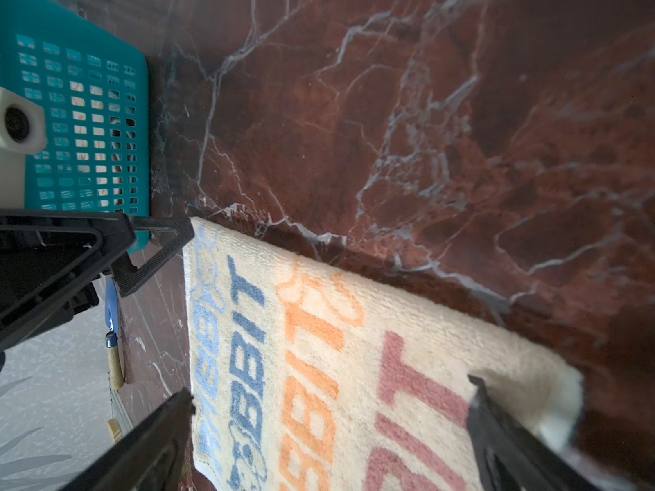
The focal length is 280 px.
**For a person standing where the camera is and facing the same way, which hand, right or left, is nearer to the teal basket at [58, 60]?**
Left

**Suppose you stand behind the camera facing the same way. Which shoulder, left or right, is the teal basket at [58, 60] farther from?**
Right

